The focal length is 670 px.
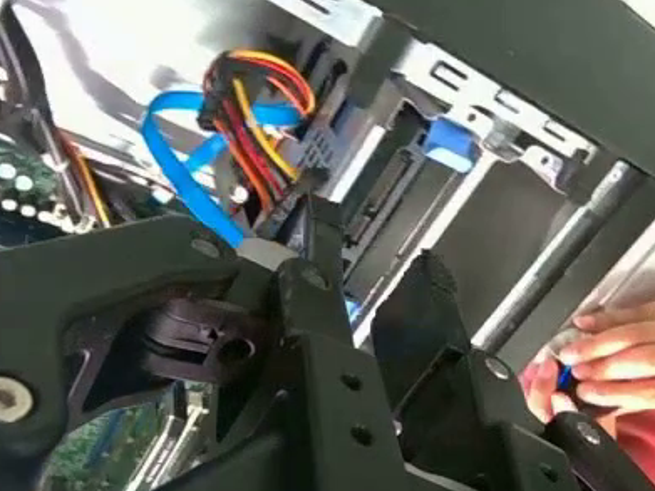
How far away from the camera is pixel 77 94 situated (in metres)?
0.342

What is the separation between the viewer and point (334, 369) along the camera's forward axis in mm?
90

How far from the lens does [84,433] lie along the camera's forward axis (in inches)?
17.39

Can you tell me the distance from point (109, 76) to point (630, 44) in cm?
24.5

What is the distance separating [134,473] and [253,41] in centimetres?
24.9

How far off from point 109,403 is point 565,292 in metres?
0.199

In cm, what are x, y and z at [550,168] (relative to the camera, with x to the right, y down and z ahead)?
(7.9, -2.7, 23.9)

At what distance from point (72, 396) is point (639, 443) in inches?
30.29

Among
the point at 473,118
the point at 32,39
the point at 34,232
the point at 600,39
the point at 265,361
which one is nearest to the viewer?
the point at 265,361

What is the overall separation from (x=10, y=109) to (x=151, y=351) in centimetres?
16.6

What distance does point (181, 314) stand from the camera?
0.103 m

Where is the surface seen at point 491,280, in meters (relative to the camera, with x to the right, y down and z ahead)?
(0.068, 0.015, 0.278)

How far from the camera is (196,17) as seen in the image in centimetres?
33.6

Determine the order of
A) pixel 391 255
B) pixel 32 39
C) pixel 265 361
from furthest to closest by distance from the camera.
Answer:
pixel 32 39
pixel 391 255
pixel 265 361

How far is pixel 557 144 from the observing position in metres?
0.223

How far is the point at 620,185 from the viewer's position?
238 millimetres

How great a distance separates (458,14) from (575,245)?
0.342 ft

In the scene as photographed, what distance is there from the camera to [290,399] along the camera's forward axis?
0.088 m

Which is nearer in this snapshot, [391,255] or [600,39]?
[600,39]

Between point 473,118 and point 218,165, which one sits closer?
point 473,118

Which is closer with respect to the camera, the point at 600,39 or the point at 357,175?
the point at 600,39

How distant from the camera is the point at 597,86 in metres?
0.209

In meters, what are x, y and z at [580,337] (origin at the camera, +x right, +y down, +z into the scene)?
(0.198, 0.072, 0.517)
